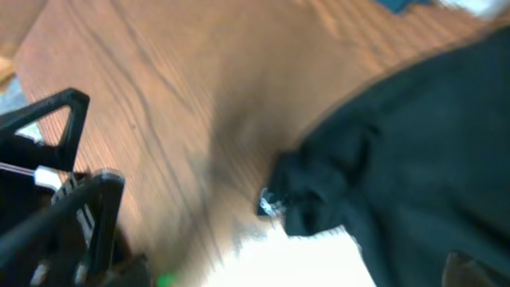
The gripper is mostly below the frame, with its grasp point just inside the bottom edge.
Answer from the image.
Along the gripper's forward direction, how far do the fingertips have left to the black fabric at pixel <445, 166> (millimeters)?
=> 161
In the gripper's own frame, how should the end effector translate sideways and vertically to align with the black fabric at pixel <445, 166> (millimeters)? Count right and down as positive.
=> (126, 35)
